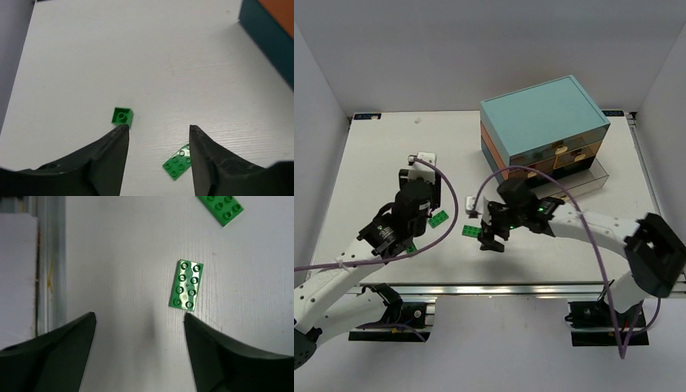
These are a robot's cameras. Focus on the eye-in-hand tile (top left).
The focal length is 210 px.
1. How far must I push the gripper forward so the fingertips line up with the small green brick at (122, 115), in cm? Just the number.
15.3
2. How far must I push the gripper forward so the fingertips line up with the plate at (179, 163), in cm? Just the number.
6.6
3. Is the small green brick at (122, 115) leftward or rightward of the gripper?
left
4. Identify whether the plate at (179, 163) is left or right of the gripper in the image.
right
